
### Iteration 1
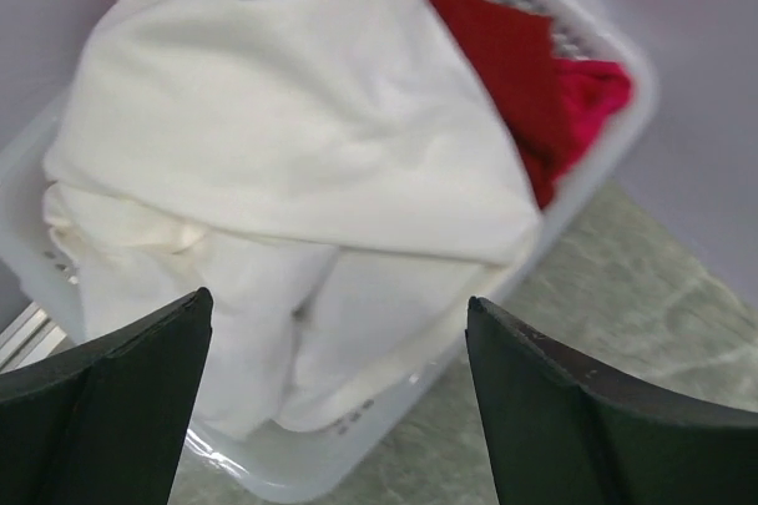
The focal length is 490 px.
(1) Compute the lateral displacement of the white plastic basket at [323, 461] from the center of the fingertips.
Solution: Left by 1.3 cm

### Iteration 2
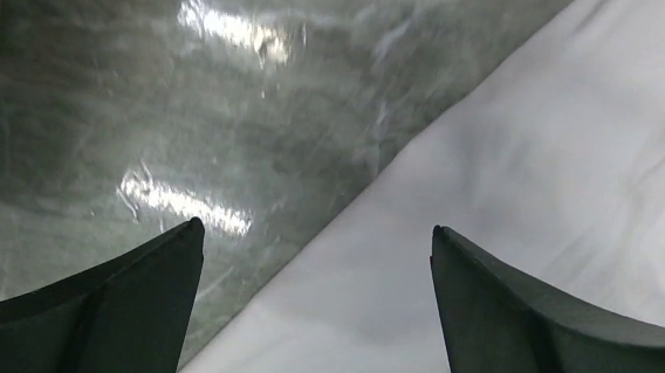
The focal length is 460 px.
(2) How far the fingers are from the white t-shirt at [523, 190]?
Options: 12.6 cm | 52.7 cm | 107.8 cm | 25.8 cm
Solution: 12.6 cm
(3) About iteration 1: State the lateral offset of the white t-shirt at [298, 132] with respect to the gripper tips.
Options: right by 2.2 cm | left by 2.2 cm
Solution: left by 2.2 cm
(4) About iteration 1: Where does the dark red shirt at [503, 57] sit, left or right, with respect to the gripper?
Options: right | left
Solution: right
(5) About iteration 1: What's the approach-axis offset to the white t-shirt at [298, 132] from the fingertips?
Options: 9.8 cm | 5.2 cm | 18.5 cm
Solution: 9.8 cm
